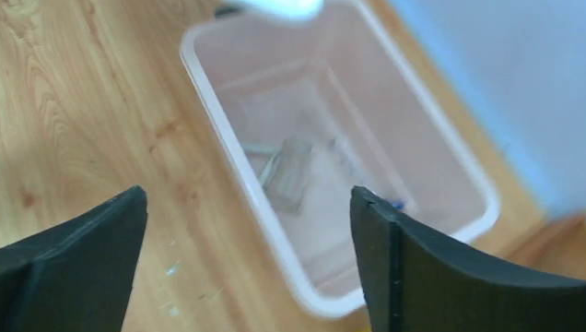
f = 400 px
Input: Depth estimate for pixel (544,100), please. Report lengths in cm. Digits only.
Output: 53.5
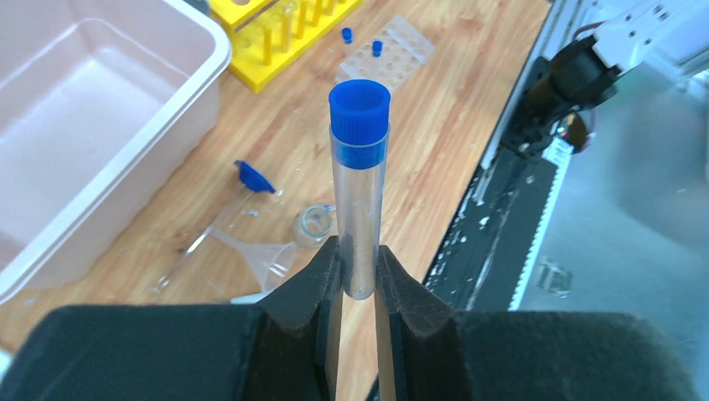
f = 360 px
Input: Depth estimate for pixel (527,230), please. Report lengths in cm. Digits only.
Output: 51.8
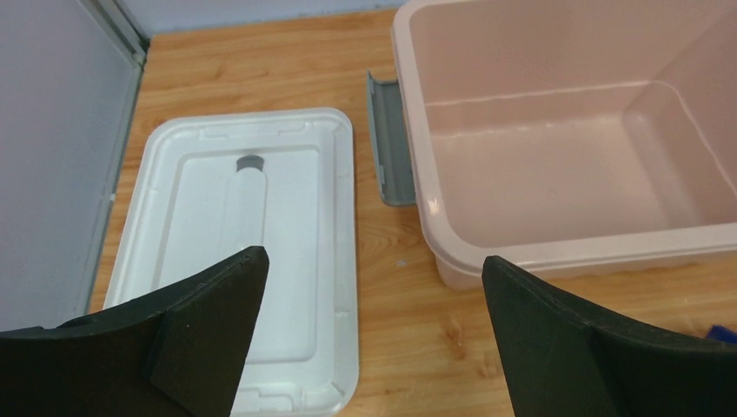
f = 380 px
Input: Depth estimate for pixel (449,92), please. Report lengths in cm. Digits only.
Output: 35.2
